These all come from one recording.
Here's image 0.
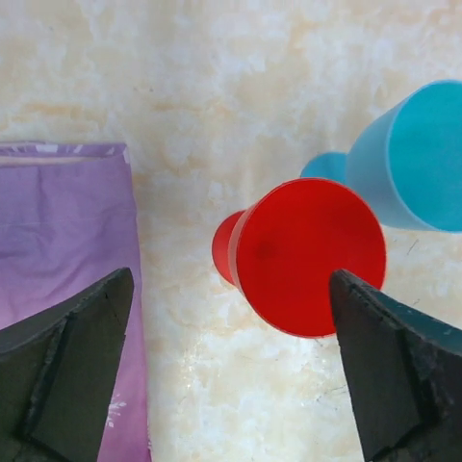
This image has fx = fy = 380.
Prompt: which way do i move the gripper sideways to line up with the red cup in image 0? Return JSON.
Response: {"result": "right"}

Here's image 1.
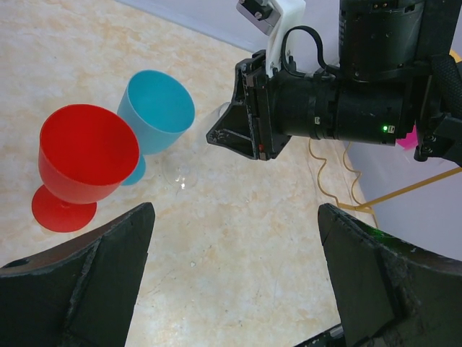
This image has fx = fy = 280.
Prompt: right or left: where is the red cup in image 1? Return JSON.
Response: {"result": "left"}

